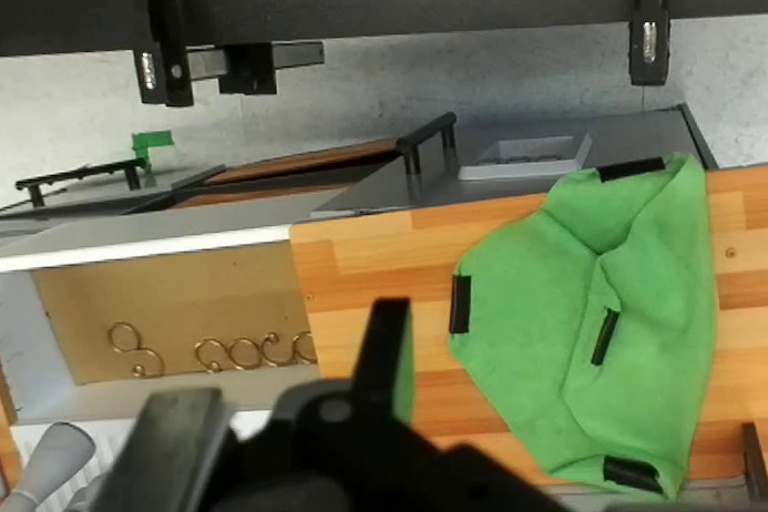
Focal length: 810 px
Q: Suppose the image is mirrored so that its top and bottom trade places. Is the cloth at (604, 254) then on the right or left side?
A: right
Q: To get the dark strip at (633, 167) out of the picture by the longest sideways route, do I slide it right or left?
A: left
